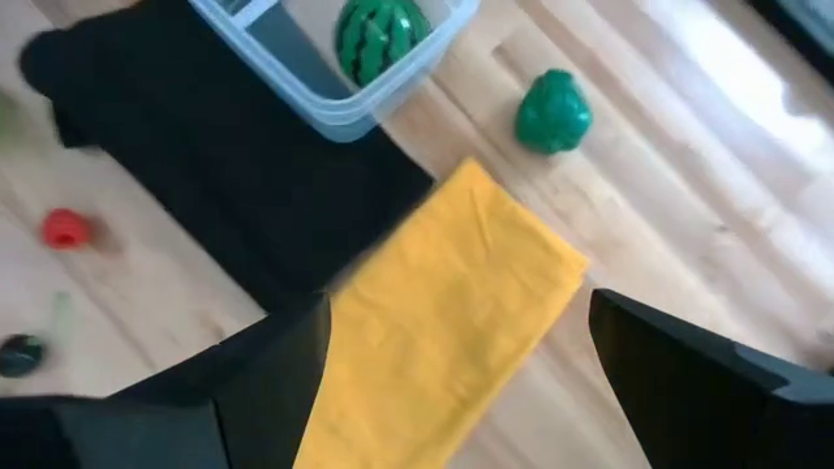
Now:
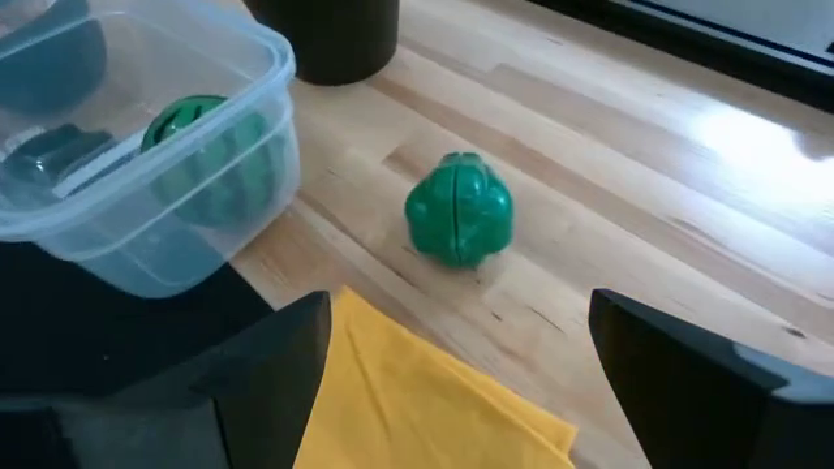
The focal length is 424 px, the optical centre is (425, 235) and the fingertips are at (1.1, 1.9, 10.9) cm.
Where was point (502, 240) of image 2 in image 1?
[575, 144]
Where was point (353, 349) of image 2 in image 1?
[471, 198]
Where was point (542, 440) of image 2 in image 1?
[571, 264]
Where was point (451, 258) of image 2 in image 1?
[540, 149]
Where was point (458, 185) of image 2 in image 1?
[564, 105]
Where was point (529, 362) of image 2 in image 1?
[569, 221]
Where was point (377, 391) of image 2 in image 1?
[483, 224]
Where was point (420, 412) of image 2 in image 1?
[506, 239]
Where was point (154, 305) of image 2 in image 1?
[334, 146]
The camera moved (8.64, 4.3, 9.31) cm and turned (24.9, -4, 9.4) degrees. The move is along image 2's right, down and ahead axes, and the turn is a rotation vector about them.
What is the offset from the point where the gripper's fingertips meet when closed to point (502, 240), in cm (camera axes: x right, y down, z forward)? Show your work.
Same point in image 1: (575, 144)
Lens distortion: small
Without the rotation = (575, 144) rotated by (-24.9, 4, -9.4) degrees = (606, 304)
Disparity in x = 606 - 502 = 104 px
Pixels from centre = 606 - 425 = 181 px
Depth = (focal length * move right - pixels from centre * move ahead) / disparity = (424 * 8.64 - 181 * 9.31) / 104 = (3663.36 - 1685.11) / 104 = 1978.25 / 104 = 19.0 cm
Right of the camera = (x - centre x) * depth / focal length = (502 - 425) * 19.0 / 424 = 3.5 cm
Down from the camera = (y - centre y) * depth / focal length = (240 - 235) * 19.0 / 424 = 0.2 cm
Offset = (right, down, depth) - fingertips = (3.5, 0.2, 19.0) - (1.1, 1.9, 10.9) = (2.4, -1.7, 8.1) cm
If I closed now, would that point be between the fingertips? no
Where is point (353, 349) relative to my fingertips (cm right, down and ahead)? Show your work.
Same point in image 1: (471, 198)
Lens distortion: small
Without the rotation = (471, 198) rotated by (-24.9, 4, -9.4) degrees = (514, 378)
Disparity in x = 514 - 353 = 161 px
Pixels from centre = 514 - 425 = 89 px
Depth = (focal length * move right - pixels from centre * move ahead) / disparity = (424 * 8.64 - 89 * 9.31) / 161 = (3663.36 - 828.59) / 161 = 2834.77 / 161 = 17.6 cm
Right of the camera = (x - centre x) * depth / focal length = (353 - 425) * 17.6 / 424 = -3.0 cm
Down from the camera = (y - centre y) * depth / focal length = (349 - 235) * 17.6 / 424 = 4.7 cm
Offset = (right, down, depth) - fingertips = (-3.0, 4.7, 17.6) - (1.1, 1.9, 10.9) = (-4.1, 2.8, 6.7) cm
If I closed now, would that point be between the fingertips? no
